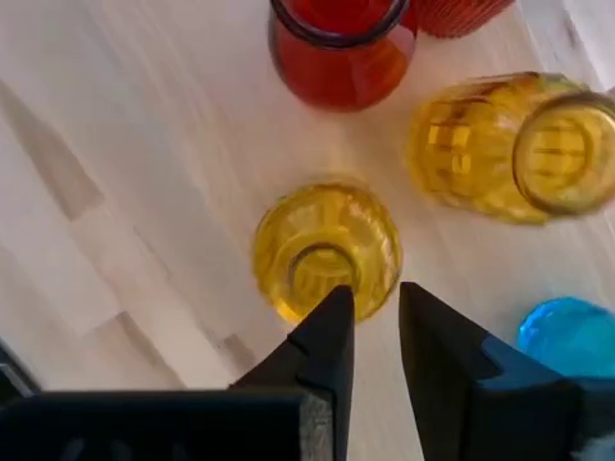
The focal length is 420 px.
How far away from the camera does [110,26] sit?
22.5 cm

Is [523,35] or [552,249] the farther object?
[552,249]

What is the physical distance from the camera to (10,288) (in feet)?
1.021

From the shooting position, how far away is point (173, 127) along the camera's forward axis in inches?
9.16

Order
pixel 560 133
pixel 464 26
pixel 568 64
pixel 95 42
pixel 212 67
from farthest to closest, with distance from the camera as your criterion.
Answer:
pixel 95 42, pixel 568 64, pixel 212 67, pixel 464 26, pixel 560 133

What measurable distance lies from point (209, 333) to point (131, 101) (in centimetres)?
16.7

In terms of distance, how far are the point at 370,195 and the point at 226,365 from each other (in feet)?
0.566

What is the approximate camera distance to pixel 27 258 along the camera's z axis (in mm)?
305

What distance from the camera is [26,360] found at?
32.3 centimetres

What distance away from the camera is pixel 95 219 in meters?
0.295

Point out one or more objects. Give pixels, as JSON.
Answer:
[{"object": "yellow vase", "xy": [327, 250]}]

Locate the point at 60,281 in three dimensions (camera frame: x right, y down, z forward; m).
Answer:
(-0.175, 0.036, 0.307)

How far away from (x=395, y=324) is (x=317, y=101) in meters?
0.137

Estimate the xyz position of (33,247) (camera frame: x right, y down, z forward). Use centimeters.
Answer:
(-19.1, 1.2, 30.3)

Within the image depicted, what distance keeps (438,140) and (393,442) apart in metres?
0.200

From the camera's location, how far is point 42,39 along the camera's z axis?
0.272 metres

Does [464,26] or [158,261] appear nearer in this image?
[464,26]

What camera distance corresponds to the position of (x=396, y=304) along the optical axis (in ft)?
0.801
